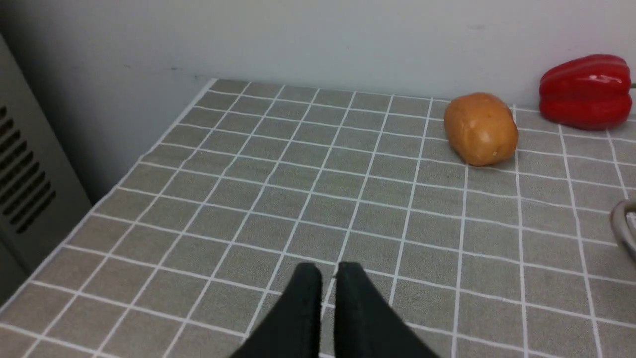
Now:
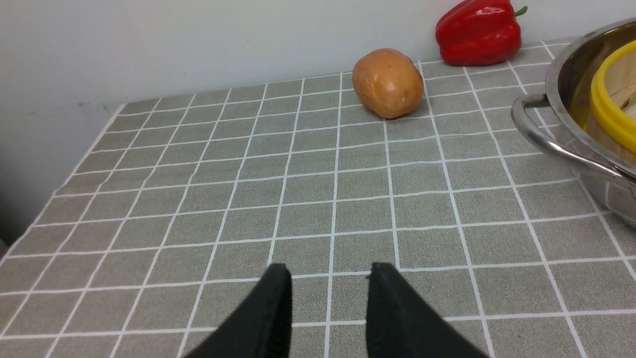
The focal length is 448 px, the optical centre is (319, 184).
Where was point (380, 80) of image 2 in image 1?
[476, 129]
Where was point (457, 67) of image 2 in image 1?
[553, 123]
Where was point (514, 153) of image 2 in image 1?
[593, 239]
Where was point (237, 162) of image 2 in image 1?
[314, 171]
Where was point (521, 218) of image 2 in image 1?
[587, 312]
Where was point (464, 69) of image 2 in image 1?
[559, 127]
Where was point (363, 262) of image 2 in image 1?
[422, 316]
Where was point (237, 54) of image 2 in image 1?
[333, 58]
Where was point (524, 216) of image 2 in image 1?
[591, 311]
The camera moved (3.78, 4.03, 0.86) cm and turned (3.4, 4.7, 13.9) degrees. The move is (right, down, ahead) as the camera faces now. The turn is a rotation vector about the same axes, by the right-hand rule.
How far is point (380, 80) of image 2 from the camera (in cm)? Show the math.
Same point in image 1: (476, 129)
Lens distortion: small
Corrected for the turn = (476, 129) rotated by (-3.4, -4.7, -13.9) degrees = (421, 126)
Parallax in y = 126 - 80 = 46 px
Pixels from centre = 126 - 184 = -58 px
Depth = (focal length * move down - pixels from centre * move ahead) / parallax = (448 * 4.03 - (-58) * 0.86) / 46 = (1805.44 - (-49.88)) / 46 = 1855.32 / 46 = 40.3 cm
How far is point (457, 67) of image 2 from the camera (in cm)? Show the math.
Same point in image 1: (553, 123)
Lens distortion: small
Corrected for the turn = (553, 123) rotated by (-3.4, -4.7, -13.9) degrees = (489, 104)
Parallax in y = 104 - 67 = 37 px
Pixels from centre = 104 - 184 = -80 px
Depth = (focal length * move down - pixels from centre * move ahead) / parallax = (448 * 4.03 - (-80) * 0.86) / 37 = (1805.44 - (-68.8)) / 37 = 1874.24 / 37 = 50.7 cm
